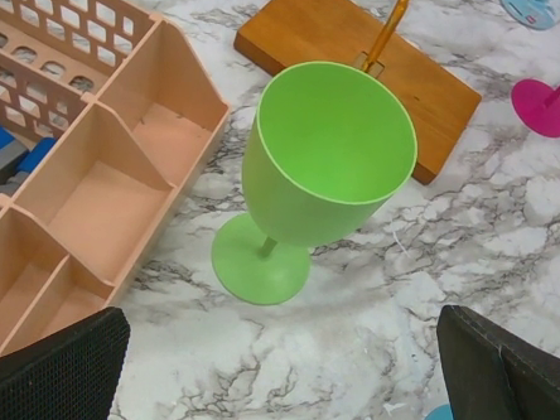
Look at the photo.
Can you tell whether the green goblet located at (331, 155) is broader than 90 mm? nope
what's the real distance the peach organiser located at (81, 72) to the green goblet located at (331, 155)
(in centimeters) I get 22.3 cm.
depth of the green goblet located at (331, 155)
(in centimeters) Around 33.0 cm.
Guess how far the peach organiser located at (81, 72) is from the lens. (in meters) Estimated at 0.418 m.
